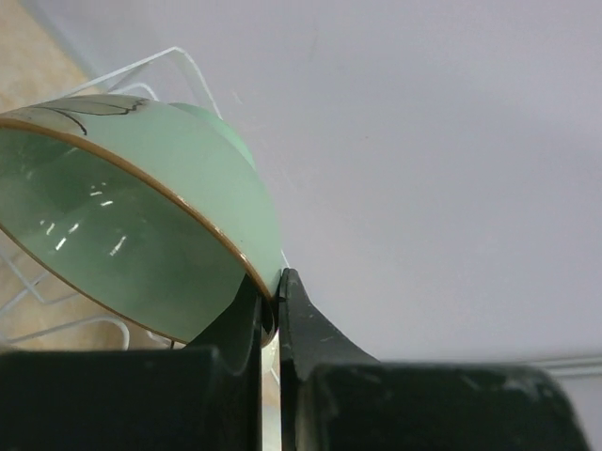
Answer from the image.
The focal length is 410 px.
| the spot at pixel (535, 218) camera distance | 49.0 cm |
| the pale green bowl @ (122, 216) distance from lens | 18.0 cm |
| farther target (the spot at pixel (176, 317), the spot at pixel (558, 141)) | the spot at pixel (558, 141) |
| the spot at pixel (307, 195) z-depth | 47.2 cm |
